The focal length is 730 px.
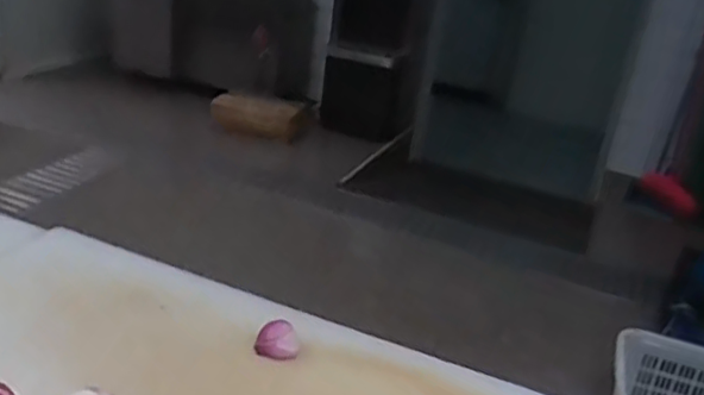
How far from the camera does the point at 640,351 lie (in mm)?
2008

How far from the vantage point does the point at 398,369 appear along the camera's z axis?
2.755ft

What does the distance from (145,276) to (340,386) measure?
30.8 cm

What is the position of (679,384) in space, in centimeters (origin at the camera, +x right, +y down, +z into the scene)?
(90.5, 51.8, 200.5)

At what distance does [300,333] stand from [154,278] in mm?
212

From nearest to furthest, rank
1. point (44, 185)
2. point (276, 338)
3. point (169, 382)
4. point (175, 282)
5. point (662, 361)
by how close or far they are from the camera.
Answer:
point (169, 382)
point (276, 338)
point (175, 282)
point (662, 361)
point (44, 185)

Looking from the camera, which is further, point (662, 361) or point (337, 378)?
point (662, 361)

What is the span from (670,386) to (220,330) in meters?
1.603

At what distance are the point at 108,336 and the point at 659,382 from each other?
1.692m

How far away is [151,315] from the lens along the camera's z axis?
2.825 ft

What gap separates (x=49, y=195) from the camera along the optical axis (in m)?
2.696

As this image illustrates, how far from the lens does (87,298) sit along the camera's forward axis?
876 millimetres

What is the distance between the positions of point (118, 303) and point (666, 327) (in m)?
1.849

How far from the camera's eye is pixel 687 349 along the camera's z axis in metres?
1.971

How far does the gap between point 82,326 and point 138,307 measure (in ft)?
0.236

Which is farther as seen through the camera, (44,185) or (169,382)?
(44,185)

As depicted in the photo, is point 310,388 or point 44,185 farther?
point 44,185

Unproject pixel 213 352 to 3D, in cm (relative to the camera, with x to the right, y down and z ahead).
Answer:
(-15.5, 17.3, 80.9)

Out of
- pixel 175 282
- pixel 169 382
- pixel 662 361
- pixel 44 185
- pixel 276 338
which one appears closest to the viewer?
pixel 169 382

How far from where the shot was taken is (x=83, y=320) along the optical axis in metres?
0.835

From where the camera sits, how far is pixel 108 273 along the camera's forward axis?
93.2 centimetres

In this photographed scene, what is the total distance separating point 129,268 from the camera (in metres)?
0.949

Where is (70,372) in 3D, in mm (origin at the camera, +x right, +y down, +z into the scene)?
(-291, 181, 750)
